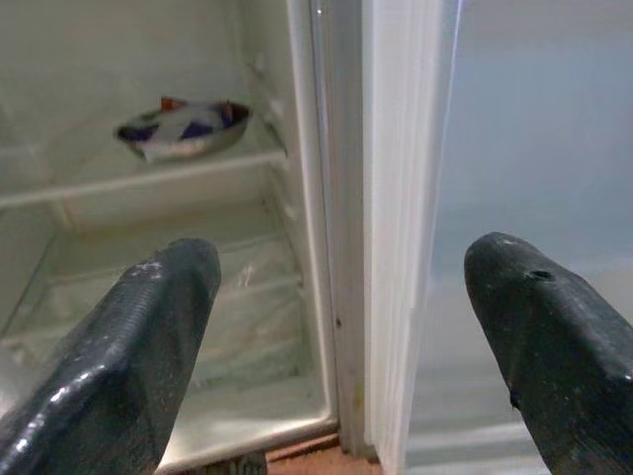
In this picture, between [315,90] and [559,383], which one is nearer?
[559,383]

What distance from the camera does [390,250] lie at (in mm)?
307

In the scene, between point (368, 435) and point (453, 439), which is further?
point (368, 435)

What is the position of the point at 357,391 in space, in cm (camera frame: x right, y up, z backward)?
(4.9, -19.8, -51.5)

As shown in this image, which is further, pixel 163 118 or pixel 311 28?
pixel 163 118

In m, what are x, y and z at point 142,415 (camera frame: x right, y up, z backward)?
(-0.028, -0.028, -0.063)

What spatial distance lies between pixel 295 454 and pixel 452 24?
2.101ft

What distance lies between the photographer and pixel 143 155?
1.430 feet

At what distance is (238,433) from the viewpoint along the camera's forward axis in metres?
0.62

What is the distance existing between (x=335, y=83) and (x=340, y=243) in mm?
152

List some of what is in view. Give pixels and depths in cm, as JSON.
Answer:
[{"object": "bowl", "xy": [183, 126], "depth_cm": 45.6}]

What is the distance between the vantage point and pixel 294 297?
0.59 m

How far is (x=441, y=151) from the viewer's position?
231mm

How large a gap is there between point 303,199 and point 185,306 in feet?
1.14

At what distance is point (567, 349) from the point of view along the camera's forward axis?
64mm

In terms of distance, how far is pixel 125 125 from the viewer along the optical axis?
0.47 m

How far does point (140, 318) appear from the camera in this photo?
0.06 metres

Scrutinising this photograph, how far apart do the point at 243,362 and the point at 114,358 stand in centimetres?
62.3
